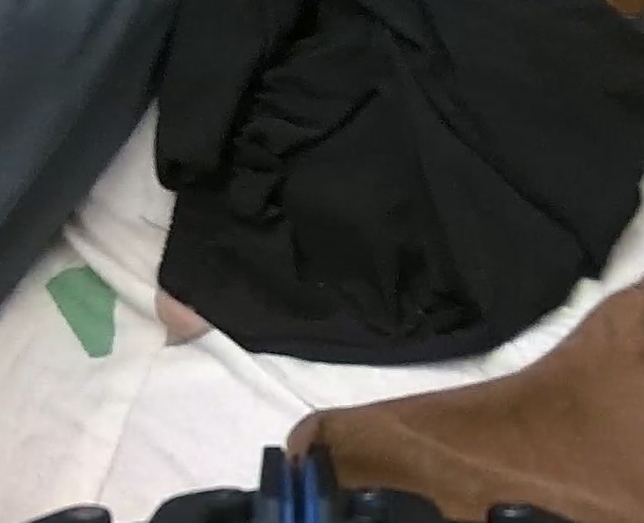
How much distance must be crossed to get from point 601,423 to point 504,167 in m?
0.117

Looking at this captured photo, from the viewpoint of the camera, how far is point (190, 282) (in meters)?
0.298

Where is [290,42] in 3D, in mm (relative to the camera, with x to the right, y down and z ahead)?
(-15, -112, 319)

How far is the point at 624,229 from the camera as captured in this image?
28.6 centimetres

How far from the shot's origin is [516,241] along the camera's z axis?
27.3 centimetres

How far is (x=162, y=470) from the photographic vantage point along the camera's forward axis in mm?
246

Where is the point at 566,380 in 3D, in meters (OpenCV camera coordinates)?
(0.098, 0.046, 0.245)

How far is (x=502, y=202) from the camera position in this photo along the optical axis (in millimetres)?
276

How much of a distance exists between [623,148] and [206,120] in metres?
0.200

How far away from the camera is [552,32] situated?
290 mm

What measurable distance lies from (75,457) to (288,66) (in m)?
0.205

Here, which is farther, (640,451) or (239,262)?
(239,262)

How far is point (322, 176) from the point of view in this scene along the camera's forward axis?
29.4 cm

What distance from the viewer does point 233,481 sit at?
23.9 centimetres

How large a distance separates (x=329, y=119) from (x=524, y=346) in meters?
0.135

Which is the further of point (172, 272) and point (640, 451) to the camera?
point (172, 272)

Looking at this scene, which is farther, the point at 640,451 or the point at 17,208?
the point at 17,208
